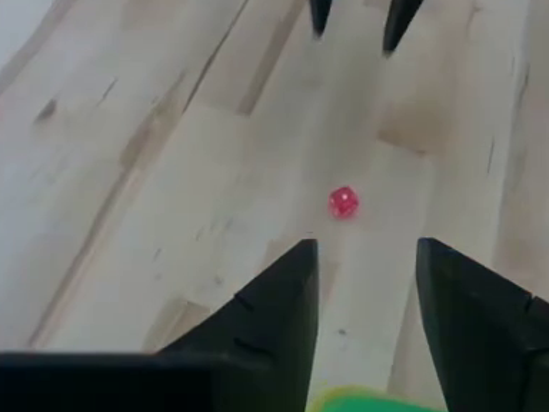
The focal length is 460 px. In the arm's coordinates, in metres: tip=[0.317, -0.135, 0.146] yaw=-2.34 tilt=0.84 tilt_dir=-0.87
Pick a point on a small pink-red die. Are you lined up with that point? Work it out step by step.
Small pink-red die: pixel (345, 199)
Spot straight below the gripper: (317, 347)
Error right in the image ≈ 0.015 m
Error up in the image ≈ 0.083 m
Image right, in the arm's axes = (cos(yaw), sin(yaw)) = (cos(-2.34), sin(-2.34)) = (-0.696, -0.718)
Image up, in the arm's axes = (-sin(yaw), cos(yaw)) = (0.718, -0.696)
Move = error right * image right + error up * image up = 0.015 * (-0.696, -0.718) + 0.083 * (0.718, -0.696) = (0.049, -0.069) m
New position = tip + move = (0.317, -0.135) + (0.049, -0.069) = (0.366, -0.204) m
Length of the move = sqrt(0.049^2 + (-0.069)^2) = 0.085 m
Lined up (within 0.02 m)? 0.085 >= 0.02, so no
